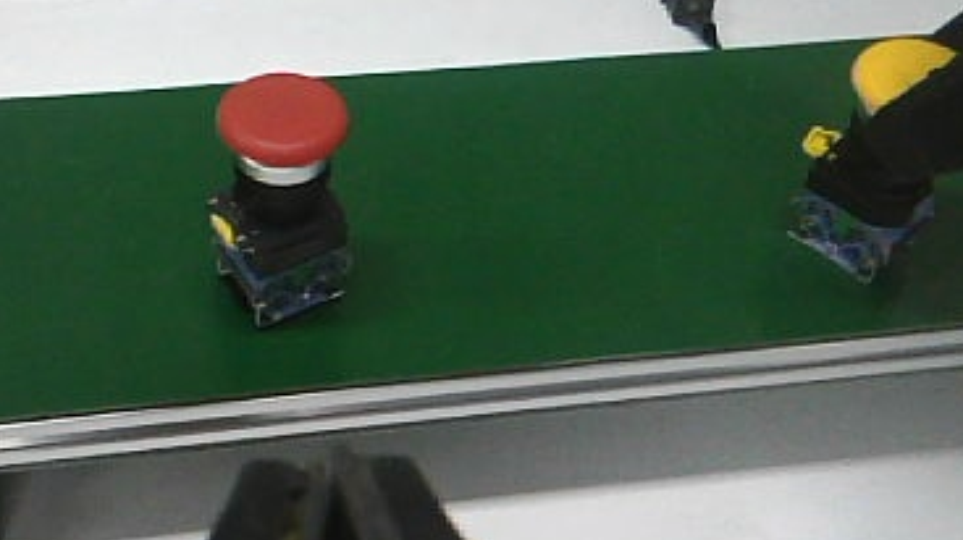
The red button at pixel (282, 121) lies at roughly 35 centimeters from the camera.
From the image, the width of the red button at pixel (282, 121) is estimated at 4 centimeters.
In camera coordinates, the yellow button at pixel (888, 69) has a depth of 39 centimeters.
